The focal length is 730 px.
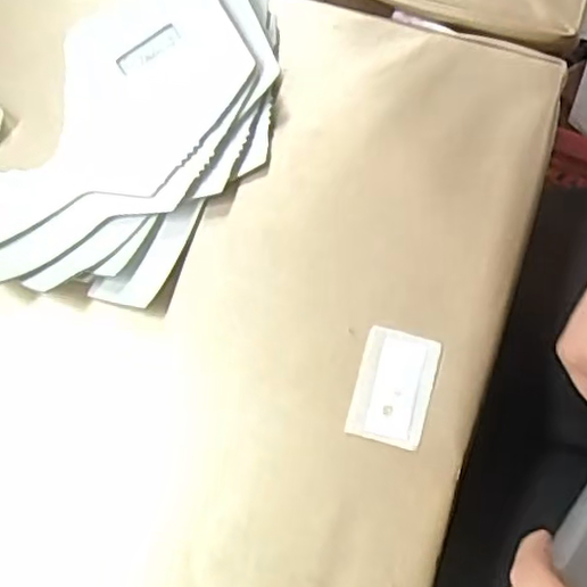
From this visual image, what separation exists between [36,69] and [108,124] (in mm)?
61

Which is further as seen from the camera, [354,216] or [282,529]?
[354,216]

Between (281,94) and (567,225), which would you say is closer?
(281,94)

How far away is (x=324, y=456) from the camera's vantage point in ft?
1.15

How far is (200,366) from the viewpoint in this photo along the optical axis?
36.3 cm

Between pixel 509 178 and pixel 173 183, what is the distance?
0.17 meters

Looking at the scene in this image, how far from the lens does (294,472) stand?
35.0cm

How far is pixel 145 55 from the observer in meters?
0.38

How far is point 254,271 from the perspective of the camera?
1.241ft

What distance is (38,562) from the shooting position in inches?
13.56

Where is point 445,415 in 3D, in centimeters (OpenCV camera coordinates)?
(7.3, 5.9, 35.2)

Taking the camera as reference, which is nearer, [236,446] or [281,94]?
[236,446]

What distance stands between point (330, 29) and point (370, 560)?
10.93 inches

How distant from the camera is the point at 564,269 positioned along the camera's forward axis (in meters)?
0.51

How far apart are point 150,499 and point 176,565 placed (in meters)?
0.03

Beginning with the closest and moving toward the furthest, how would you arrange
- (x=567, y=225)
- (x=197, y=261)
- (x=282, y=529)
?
(x=282, y=529)
(x=197, y=261)
(x=567, y=225)

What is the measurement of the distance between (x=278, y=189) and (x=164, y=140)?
0.06m

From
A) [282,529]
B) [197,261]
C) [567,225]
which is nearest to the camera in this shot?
[282,529]

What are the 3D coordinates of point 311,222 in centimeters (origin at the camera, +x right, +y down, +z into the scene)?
(0.9, -3.7, 38.4)

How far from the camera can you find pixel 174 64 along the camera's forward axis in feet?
1.23

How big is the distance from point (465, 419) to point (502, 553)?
191 mm

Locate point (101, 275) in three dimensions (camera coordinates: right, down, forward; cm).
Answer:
(-9.4, -0.9, 36.1)

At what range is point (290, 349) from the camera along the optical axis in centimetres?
36.5
